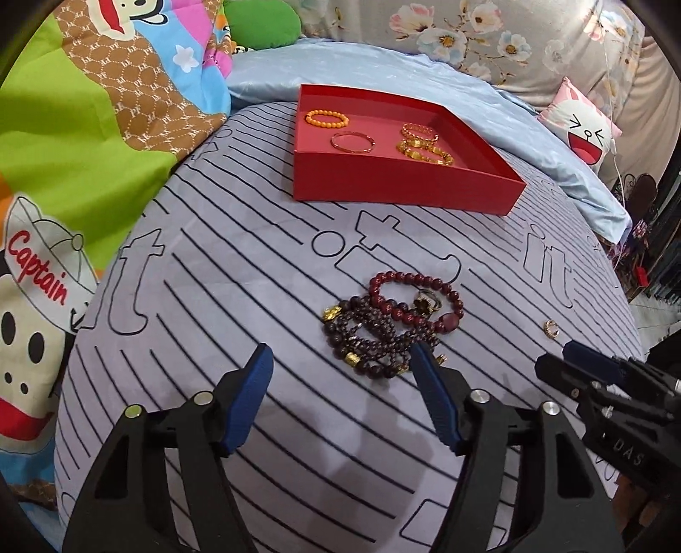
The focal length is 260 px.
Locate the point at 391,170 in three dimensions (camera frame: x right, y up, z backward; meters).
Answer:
(0.041, 0.087, -0.199)

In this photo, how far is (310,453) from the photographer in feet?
0.375

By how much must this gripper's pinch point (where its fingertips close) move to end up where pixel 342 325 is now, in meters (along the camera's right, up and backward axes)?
(0.002, 0.006, -0.026)

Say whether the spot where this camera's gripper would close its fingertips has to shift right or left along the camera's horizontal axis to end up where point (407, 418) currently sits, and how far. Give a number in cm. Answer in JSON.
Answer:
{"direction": "right", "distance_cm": 3.8}

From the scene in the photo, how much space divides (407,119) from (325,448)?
0.451 m

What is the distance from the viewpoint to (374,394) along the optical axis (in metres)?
0.138

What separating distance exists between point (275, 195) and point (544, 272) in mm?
283

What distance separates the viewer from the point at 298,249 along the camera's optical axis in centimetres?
18.9

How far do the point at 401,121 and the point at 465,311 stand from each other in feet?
1.127

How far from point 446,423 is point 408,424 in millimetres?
70

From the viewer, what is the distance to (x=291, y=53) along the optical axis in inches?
22.20

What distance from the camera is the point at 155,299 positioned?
147 mm

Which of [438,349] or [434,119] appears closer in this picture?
[438,349]

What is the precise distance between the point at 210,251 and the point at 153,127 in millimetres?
222

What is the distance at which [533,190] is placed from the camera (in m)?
0.326

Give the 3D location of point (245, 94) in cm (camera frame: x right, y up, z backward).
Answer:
(-16.5, 31.6, -35.1)

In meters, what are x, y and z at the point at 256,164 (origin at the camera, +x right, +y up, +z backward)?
(-0.087, 0.117, -0.246)

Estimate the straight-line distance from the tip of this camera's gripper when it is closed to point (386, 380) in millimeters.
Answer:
39

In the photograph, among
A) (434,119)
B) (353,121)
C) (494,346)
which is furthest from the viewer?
(434,119)

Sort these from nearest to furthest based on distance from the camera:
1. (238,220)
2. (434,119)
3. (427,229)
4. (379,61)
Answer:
(238,220) → (427,229) → (434,119) → (379,61)

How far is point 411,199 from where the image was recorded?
22.8 centimetres

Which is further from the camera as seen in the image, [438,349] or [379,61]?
[379,61]

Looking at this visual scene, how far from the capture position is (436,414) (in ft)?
0.264

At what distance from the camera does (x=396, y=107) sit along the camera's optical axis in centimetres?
35.3

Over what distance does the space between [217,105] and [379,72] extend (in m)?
0.410

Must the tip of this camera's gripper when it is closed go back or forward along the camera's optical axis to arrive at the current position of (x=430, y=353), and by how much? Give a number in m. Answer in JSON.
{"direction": "back", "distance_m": 0.031}
